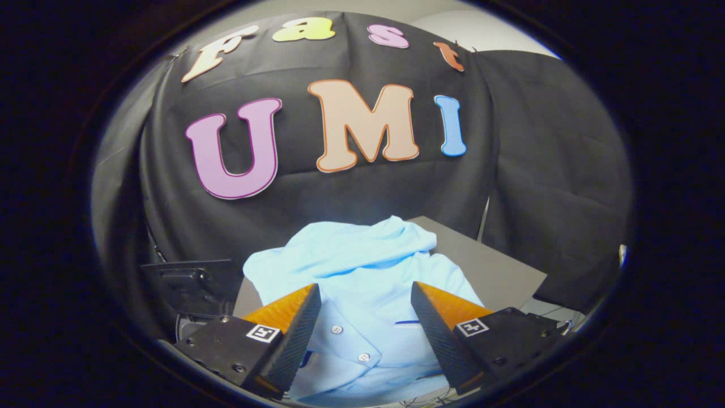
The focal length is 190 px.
<question>Identify whichever of the spot at x=436, y=134 and the spot at x=372, y=106 lies farther from the camera.</question>
<answer>the spot at x=436, y=134</answer>
<question>Identify whichever of the spot at x=230, y=134 and the spot at x=443, y=126 lies farther from the camera.</question>
<answer>the spot at x=443, y=126</answer>
<question>Identify whichever of the spot at x=263, y=179 and the spot at x=452, y=164 lies farther from the camera.</question>
<answer>the spot at x=452, y=164</answer>
<question>How far is the spot at x=481, y=149 from the spot at x=263, y=179? Round it.</question>
<answer>about 86 centimeters</answer>
<question>How far from the camera would you say the spot at x=481, y=149 is? Round it.</question>
<answer>about 68 centimeters</answer>
<question>Compute the norm of the vector from the spot at x=372, y=106 to the spot at x=452, y=164. Round it.</question>
<answer>about 39 centimeters</answer>
